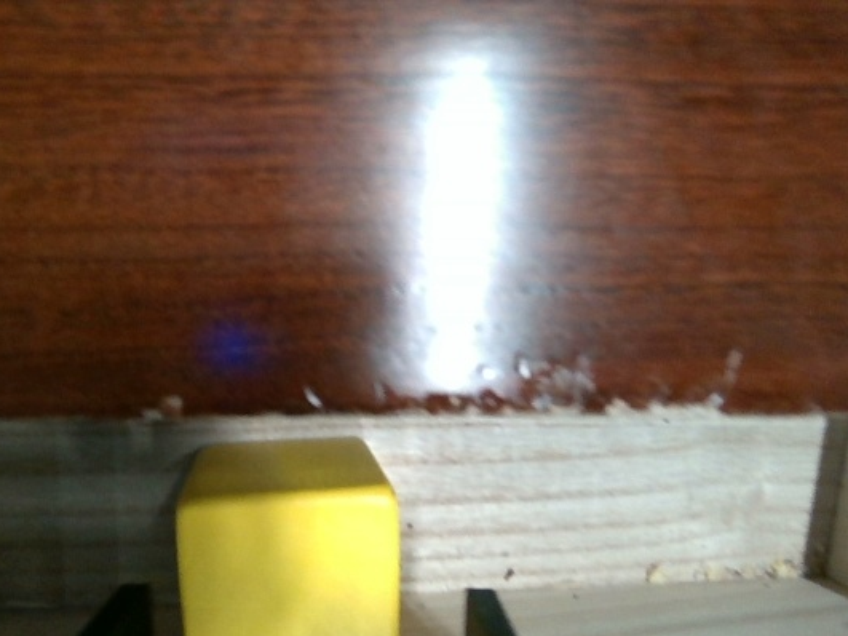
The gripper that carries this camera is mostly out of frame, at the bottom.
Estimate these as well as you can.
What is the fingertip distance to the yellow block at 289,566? Something like 0.037 meters.
